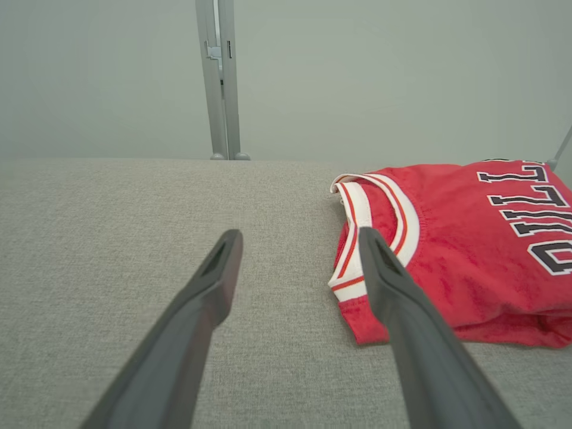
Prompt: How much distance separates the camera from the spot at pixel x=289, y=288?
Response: Around 0.231 m.

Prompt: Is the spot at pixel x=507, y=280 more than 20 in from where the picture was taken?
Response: No.

